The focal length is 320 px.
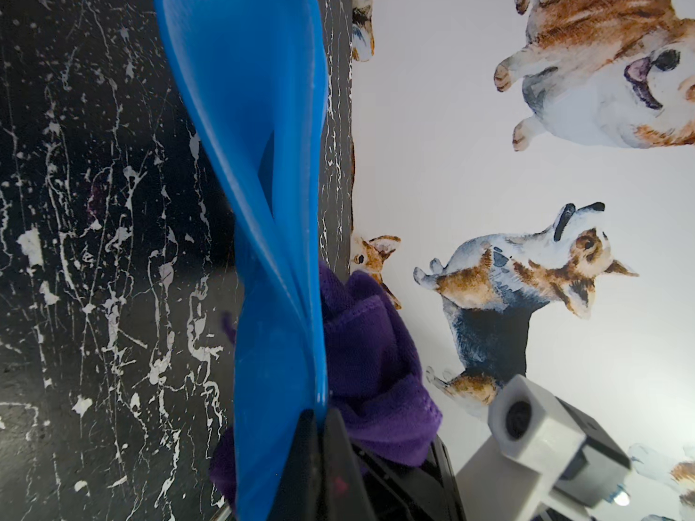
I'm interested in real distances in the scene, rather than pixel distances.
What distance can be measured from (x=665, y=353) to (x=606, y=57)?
0.424m

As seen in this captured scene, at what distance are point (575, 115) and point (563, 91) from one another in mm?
40

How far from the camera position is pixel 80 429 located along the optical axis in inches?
7.81

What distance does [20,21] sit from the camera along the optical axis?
149 mm

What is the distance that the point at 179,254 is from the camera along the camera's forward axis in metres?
0.258

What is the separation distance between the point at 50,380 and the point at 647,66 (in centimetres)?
75.1

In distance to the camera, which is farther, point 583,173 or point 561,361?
point 561,361

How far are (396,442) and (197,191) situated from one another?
24.0cm

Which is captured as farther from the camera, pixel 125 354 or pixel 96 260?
pixel 125 354

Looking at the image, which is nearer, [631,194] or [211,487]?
[211,487]

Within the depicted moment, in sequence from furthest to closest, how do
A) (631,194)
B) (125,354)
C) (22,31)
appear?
(631,194) > (125,354) > (22,31)

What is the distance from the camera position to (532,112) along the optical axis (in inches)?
21.07

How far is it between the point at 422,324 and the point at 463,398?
0.495 ft

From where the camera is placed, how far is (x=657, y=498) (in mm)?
556

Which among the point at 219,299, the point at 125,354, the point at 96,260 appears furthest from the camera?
the point at 219,299

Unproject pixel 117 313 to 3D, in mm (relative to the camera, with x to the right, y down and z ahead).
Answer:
(-166, 35, 214)

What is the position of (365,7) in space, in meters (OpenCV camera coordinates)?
(0.032, -0.458, 0.598)

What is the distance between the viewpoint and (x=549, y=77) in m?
0.520

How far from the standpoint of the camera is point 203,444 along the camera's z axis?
30.6 centimetres

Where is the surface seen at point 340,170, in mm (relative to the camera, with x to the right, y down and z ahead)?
(-16, -152, 563)

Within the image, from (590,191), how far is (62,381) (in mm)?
676

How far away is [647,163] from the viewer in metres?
0.499

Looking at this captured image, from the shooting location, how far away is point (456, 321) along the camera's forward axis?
62.9 centimetres
